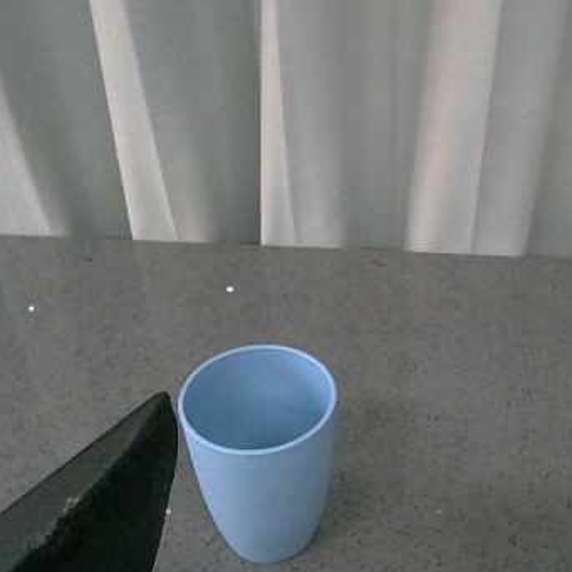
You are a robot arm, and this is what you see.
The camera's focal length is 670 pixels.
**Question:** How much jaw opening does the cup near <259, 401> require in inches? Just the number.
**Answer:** 2.7

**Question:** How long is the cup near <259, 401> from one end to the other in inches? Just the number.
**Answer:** 4.7

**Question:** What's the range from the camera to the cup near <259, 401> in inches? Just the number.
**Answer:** 15.2

